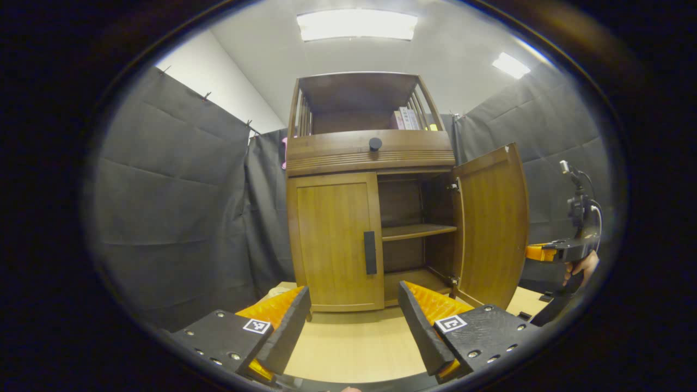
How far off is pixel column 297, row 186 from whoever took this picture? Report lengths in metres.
Pixel column 297, row 186 sits about 0.52 m away.
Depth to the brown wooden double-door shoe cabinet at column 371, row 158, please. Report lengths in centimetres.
Close to 53 cm.
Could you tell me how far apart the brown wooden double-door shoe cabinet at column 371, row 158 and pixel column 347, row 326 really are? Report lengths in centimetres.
~68 cm
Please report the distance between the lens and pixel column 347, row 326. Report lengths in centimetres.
Its depth is about 48 cm.
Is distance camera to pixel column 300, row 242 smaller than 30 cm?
No.
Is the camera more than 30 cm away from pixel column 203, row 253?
Yes.
